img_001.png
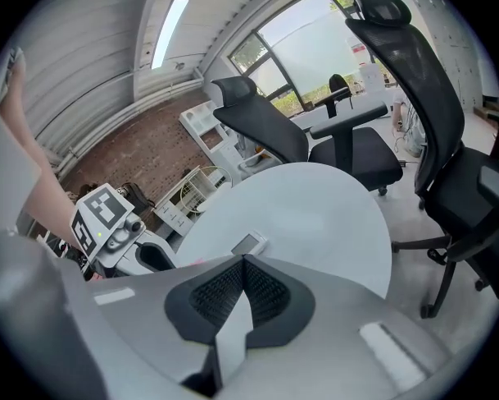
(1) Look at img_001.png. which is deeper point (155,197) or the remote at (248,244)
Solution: point (155,197)
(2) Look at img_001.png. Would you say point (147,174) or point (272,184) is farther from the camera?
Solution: point (147,174)
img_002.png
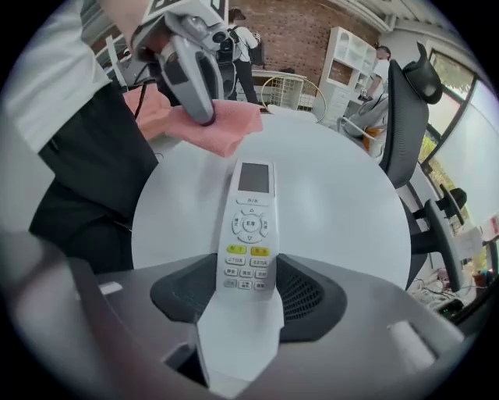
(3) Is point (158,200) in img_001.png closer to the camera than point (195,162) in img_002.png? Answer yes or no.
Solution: no
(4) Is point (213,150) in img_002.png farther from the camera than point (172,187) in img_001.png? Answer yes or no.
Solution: no
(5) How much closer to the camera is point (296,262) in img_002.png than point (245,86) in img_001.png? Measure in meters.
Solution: 0.5 meters
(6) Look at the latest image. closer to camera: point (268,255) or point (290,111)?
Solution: point (268,255)
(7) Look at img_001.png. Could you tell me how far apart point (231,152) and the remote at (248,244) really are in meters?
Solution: about 2.9 meters
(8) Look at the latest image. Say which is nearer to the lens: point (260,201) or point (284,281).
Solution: point (284,281)
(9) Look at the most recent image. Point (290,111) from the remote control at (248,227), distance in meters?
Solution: about 1.2 meters
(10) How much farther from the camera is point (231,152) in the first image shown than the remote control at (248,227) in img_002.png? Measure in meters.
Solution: 2.7 meters
